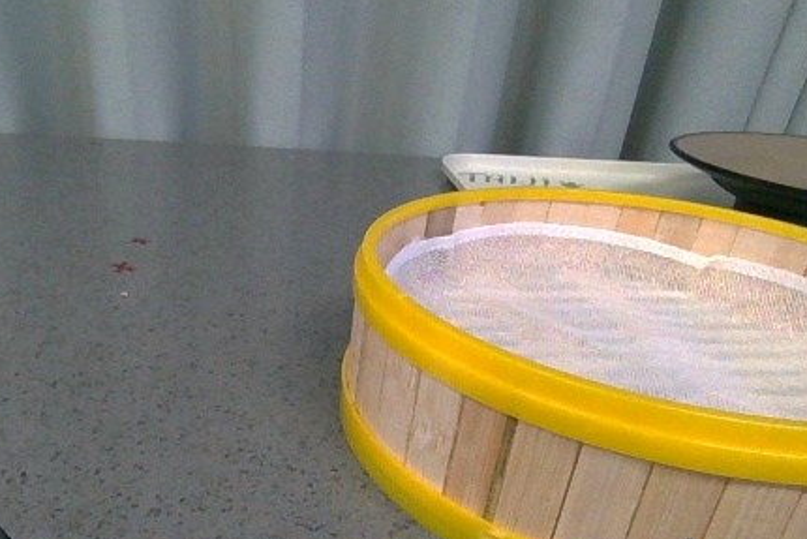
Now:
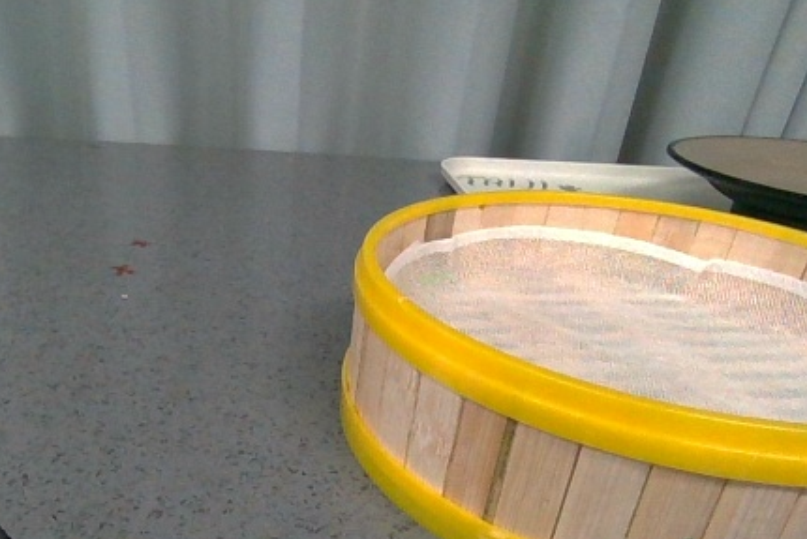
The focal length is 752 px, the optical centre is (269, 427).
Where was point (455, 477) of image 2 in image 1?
[455, 476]
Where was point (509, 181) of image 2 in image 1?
[511, 177]
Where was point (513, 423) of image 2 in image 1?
[513, 421]
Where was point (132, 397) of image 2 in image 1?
[131, 395]
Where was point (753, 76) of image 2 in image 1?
[756, 72]
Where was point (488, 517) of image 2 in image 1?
[489, 515]
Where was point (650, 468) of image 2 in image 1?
[651, 466]
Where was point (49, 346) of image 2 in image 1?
[48, 344]
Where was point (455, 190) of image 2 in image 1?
[456, 187]
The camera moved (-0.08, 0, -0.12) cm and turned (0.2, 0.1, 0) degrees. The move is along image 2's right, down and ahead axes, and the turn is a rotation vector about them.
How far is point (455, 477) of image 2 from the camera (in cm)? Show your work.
Same point in image 1: (455, 476)
Lens distortion: small
Without the rotation = (455, 476) rotated by (-0.2, -0.1, 0) degrees = (454, 479)
Parallax in y = 479 - 477 = 2 px, too small to triangulate
Depth by eye ≈ 22.7 cm
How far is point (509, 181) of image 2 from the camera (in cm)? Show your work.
Same point in image 1: (511, 177)
Lens distortion: small
Without the rotation = (511, 177) rotated by (-0.2, -0.1, 0) degrees = (509, 180)
Parallax in y = 180 - 181 = -1 px, too small to triangulate
Depth by eye ≈ 64.4 cm
